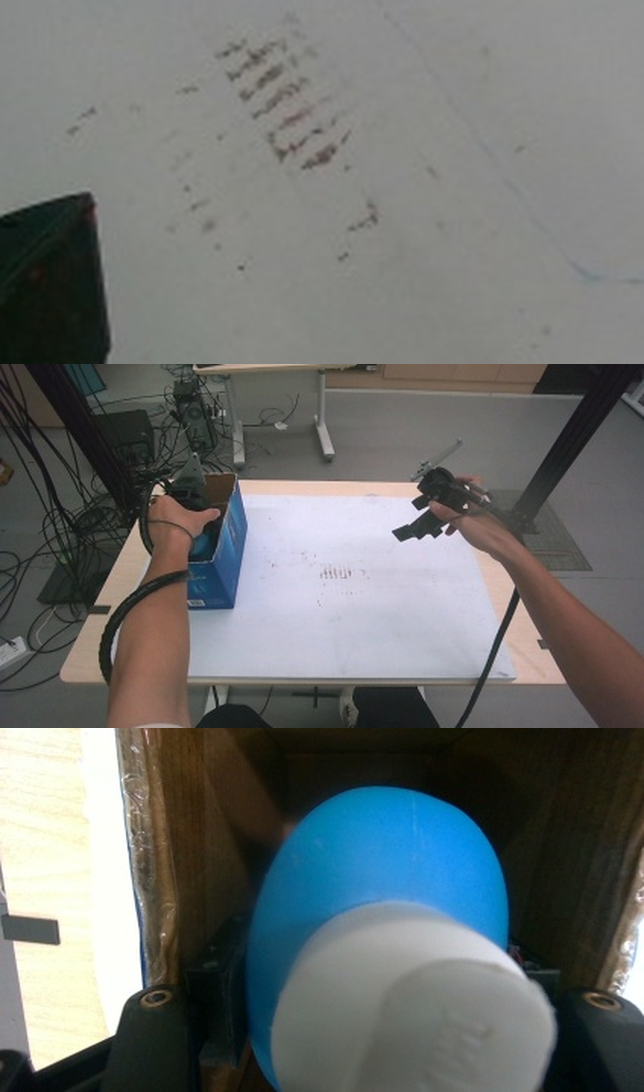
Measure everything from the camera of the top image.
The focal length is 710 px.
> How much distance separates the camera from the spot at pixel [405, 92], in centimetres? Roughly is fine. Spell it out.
Thirty-one centimetres.
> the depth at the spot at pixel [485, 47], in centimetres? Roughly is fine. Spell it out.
Thirty-one centimetres.
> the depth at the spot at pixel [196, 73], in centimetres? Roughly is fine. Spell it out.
Thirty-two centimetres.
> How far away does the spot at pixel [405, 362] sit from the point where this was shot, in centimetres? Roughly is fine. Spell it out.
Twenty-eight centimetres.
